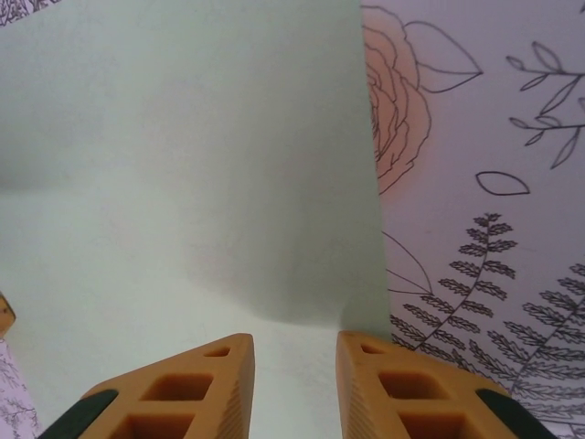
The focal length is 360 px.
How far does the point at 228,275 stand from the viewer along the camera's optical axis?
104 mm

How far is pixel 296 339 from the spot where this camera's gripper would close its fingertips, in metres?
0.008

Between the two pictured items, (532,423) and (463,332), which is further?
(463,332)

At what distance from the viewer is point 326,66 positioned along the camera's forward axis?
0.074 m

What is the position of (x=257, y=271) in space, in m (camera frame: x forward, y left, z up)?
(0.099, 0.010, -0.014)

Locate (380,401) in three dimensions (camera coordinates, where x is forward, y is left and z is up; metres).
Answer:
(0.061, -0.015, -0.031)

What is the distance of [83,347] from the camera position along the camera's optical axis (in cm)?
15.3

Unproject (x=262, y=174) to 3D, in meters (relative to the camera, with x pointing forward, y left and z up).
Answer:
(0.088, 0.007, 0.011)

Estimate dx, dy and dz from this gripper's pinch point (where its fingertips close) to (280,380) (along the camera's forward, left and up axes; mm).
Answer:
(16, 5, -15)

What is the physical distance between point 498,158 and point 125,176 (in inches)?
3.87

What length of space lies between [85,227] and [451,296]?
0.386 feet

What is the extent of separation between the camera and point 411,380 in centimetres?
7.3

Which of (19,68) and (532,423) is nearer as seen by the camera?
(532,423)

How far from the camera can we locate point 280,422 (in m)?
0.116

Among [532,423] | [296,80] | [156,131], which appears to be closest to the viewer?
[532,423]

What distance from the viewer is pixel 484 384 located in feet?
0.215

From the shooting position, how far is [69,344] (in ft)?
0.516

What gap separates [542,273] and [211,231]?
79 millimetres

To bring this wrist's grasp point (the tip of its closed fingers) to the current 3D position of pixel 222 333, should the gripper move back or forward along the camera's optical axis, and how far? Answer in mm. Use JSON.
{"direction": "forward", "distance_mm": 20}

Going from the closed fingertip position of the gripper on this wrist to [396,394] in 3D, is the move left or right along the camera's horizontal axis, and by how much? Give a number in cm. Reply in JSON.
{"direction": "right", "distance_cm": 2.1}

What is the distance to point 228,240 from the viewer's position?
100 mm

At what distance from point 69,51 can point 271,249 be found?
0.080 metres

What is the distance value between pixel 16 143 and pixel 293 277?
4.34 inches

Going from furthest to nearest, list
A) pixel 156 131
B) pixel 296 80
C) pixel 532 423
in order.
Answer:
pixel 156 131, pixel 296 80, pixel 532 423

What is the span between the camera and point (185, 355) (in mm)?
78

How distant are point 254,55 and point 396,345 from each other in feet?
0.250

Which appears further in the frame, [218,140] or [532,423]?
[218,140]
